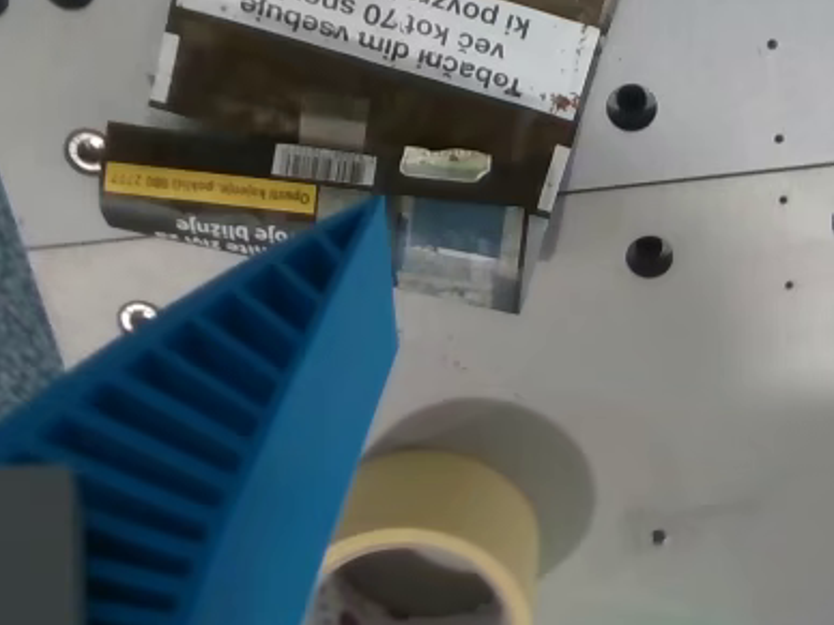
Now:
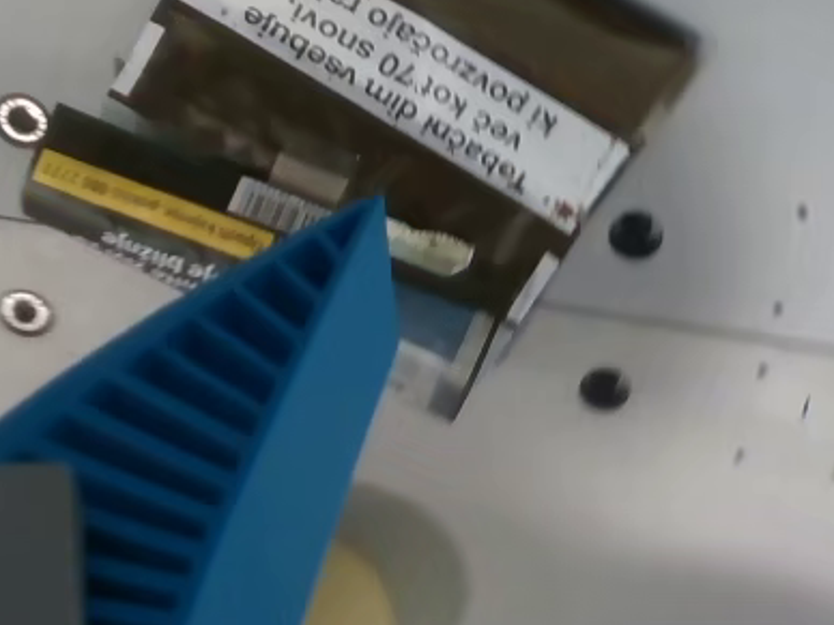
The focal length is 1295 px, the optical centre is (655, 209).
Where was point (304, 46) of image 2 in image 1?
[297, 18]
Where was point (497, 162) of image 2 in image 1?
[490, 74]
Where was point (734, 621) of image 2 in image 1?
[832, 442]
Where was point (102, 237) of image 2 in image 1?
[176, 226]
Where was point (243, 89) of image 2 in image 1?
[257, 69]
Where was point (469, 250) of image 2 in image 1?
[487, 157]
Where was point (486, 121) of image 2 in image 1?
[469, 40]
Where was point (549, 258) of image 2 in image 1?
[560, 148]
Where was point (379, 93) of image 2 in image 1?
[371, 42]
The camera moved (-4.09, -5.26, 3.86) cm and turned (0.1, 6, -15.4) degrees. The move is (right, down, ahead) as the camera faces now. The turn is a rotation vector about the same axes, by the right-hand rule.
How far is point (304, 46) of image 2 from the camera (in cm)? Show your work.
Match in image 1: (297, 18)
Lens distortion: small
Without the rotation = (297, 18) rotated by (-0.1, -6, 15.4) degrees = (214, -96)
Shift in y = -96 - 46 = -142 px
Pixels from centre = -96 - 209 = -305 px
Depth = (focal length * move down - pixels from centre * move ahead) / shift = (1295 * (-5.26) - (-305) * 3.86) / (-142) = (-6811.7 - (-1177.3)) / (-142) = -5634.4 / (-142) = 39.7 cm
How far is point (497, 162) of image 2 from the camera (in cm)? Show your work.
Match in image 1: (490, 74)
Lens distortion: small
Without the rotation = (490, 74) rotated by (-0.1, -6, 15.4) degrees = (394, 16)
Shift in y = 16 - 162 = -146 px
Pixels from centre = 16 - 209 = -193 px
Depth = (focal length * move down - pixels from centre * move ahead) / shift = (1295 * (-5.26) - (-193) * 3.86) / (-146) = (-6811.7 - (-744.98)) / (-146) = -6066.72 / (-146) = 41.6 cm
